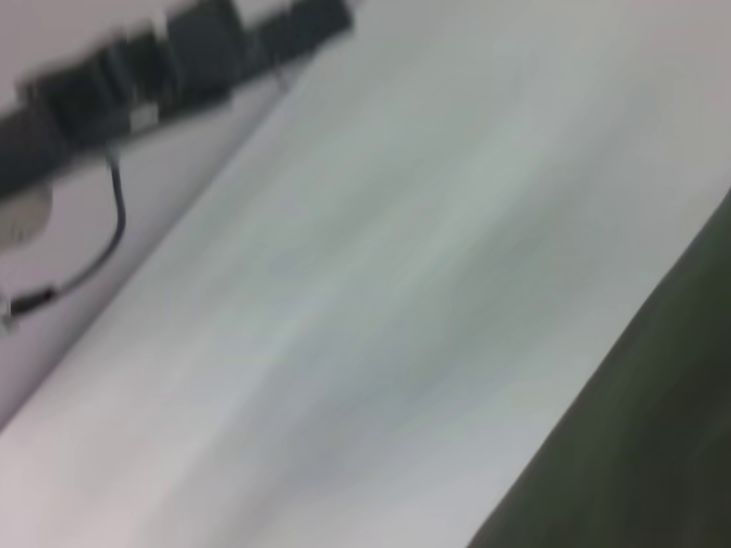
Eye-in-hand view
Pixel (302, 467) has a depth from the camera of 0.384m.
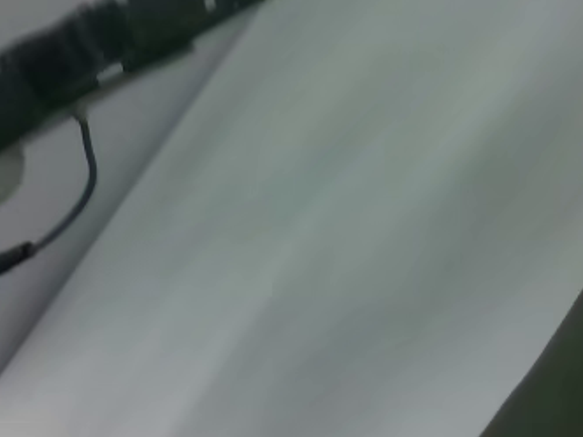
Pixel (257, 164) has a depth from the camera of 0.685m.
